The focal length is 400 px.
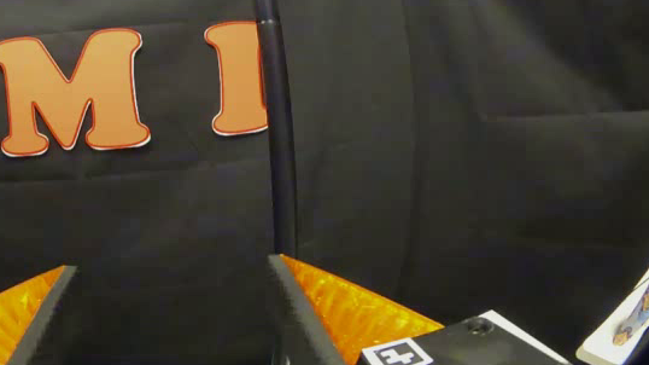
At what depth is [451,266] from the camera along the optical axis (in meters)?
1.403

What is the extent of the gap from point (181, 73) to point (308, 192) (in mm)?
511

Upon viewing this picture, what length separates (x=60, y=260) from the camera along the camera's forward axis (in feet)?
2.703

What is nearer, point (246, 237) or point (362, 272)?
point (246, 237)

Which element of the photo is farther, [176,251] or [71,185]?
[176,251]

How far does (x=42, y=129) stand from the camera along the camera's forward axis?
2.345 ft

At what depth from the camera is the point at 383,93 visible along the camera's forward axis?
114.3cm

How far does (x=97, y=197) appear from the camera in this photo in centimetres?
82.5

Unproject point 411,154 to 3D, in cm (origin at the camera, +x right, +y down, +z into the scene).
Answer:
(29.4, -9.0, 125.9)

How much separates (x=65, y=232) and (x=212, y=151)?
1.485ft

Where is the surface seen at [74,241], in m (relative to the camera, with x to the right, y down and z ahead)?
(-0.608, 0.200, 0.826)

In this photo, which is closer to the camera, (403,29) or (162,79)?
(162,79)

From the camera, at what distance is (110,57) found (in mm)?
748

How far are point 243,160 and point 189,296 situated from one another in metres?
0.479

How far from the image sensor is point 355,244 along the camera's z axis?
1.238m

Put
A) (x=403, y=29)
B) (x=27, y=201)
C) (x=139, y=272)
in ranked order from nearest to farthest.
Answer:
(x=27, y=201), (x=139, y=272), (x=403, y=29)

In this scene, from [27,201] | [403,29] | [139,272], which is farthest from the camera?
[403,29]

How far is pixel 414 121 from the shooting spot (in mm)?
1246

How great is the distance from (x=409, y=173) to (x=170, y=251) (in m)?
0.780

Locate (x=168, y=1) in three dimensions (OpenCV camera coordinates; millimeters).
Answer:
(-357, -499, 784)

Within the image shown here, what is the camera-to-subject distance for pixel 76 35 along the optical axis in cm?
69.2

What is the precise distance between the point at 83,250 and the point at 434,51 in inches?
48.23

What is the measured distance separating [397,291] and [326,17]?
1.096 metres
